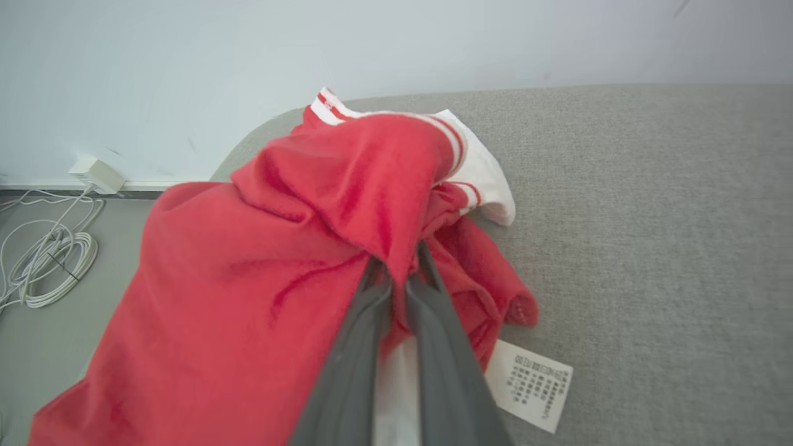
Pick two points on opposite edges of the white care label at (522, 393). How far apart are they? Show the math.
Actual size ≈ 2.5 cm
Opposite edges: (514, 416), (538, 354)
Apparent size = √((538 - 514)² + (416 - 354)²) = 66 px
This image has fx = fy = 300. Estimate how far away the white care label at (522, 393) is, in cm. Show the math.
Depth = focal length · actual size / apparent size = 300 · 2.5 / 66 = 11.4 cm
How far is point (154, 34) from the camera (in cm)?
36.9
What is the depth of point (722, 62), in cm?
27.3
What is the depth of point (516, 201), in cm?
15.8
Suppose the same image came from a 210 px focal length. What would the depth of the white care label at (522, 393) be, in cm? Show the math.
Depth = focal length · actual size / apparent size = 210 · 2.5 / 66 = 8.0 cm
